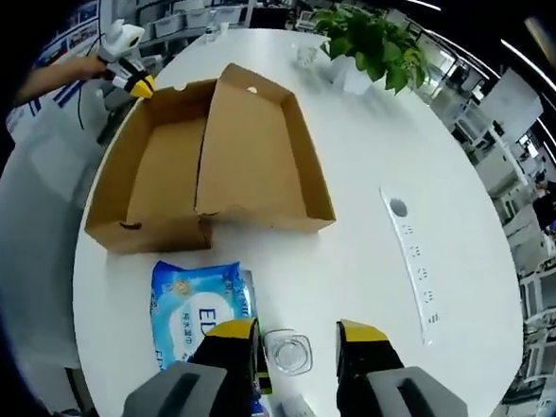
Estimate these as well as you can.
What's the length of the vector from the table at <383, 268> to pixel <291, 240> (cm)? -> Just about 14.5 cm.
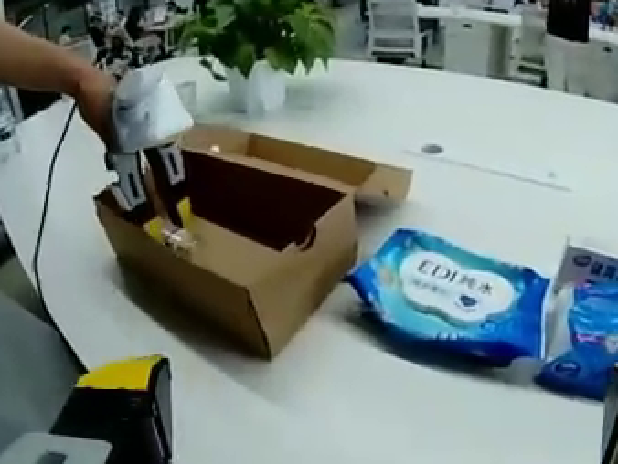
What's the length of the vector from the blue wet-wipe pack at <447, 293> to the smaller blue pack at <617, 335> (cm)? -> Just about 15.4 cm.
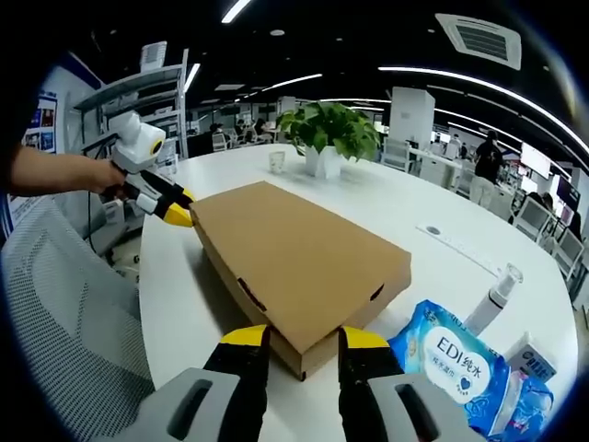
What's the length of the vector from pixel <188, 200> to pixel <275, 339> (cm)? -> Just about 27.9 cm.
